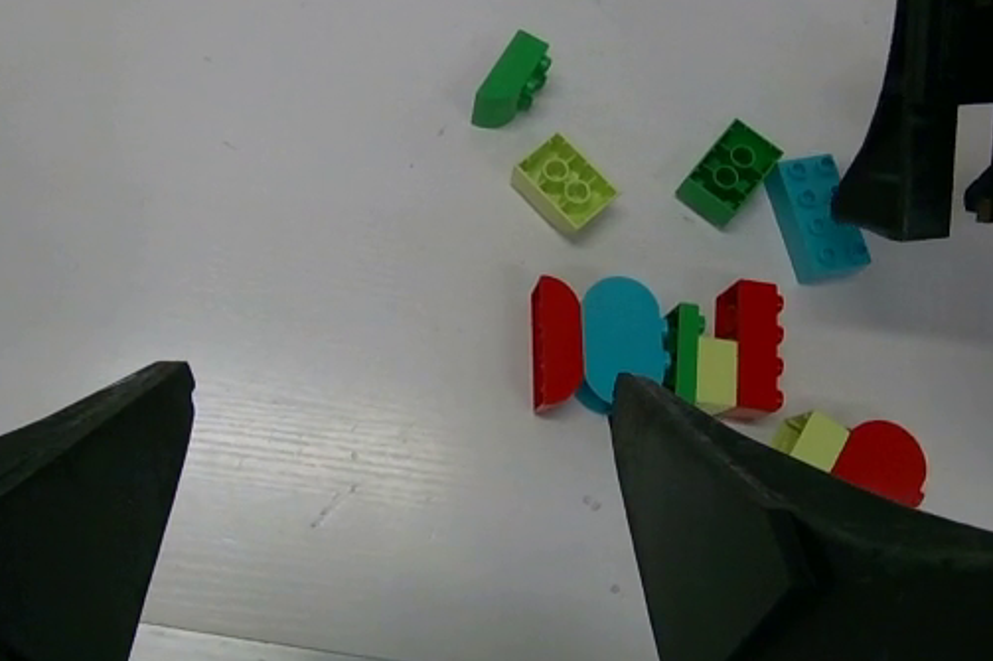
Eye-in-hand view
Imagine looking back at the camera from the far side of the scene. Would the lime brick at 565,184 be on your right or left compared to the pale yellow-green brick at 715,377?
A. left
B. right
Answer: B.
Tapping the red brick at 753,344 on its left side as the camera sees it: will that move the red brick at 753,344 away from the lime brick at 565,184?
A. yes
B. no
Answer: A.
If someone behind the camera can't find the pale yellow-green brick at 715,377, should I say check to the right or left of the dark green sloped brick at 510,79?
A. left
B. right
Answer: B.
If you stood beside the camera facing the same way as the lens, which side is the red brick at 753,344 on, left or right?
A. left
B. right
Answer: B.
